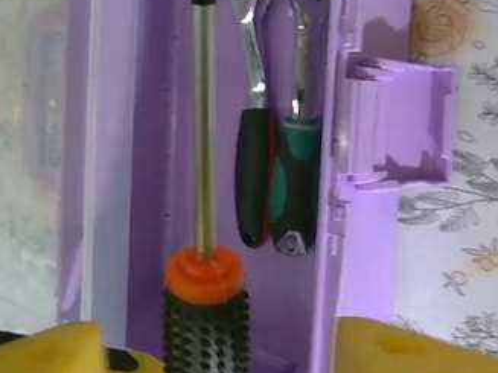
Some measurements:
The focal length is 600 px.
(1) What offset, measured in the gripper's frame, separates the fingertips from the screwdriver at pixel (204, 299)?
Solution: 0.2 centimetres to the left, 1.7 centimetres up and 0.7 centimetres back in the gripper frame.
